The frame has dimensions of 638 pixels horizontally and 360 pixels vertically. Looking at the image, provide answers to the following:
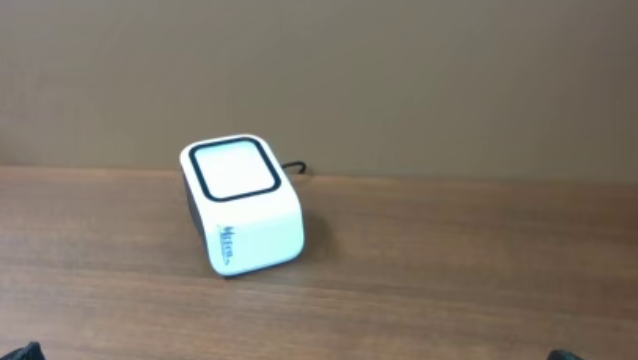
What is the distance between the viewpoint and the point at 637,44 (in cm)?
53.5

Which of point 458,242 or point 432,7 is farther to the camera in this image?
point 432,7

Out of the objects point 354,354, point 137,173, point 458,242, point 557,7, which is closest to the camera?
point 354,354

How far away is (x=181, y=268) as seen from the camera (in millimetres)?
460

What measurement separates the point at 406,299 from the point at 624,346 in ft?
0.505

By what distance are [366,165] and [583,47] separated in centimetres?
26.4

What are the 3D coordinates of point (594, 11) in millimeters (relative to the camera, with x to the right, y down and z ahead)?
(277, -169, 527)

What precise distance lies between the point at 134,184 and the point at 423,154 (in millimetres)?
359

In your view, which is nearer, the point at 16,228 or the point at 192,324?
the point at 192,324

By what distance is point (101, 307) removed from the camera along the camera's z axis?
41.0 centimetres

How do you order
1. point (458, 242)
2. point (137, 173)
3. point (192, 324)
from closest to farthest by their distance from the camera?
point (192, 324)
point (458, 242)
point (137, 173)

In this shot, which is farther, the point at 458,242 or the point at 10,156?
the point at 10,156

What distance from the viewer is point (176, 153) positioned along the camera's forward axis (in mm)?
662

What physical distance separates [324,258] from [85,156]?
1.312 feet

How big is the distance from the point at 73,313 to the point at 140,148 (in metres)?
0.305

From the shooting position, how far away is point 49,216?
1.834ft

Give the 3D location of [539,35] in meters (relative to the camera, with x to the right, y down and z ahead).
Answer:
(0.230, -0.151, 0.543)

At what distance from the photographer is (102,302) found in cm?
41.5

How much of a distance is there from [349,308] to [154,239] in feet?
0.722

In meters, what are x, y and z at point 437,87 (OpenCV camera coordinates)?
(0.132, -0.104, 0.580)

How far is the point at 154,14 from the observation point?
1.921 feet

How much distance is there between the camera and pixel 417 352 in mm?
361

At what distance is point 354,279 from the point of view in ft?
1.447
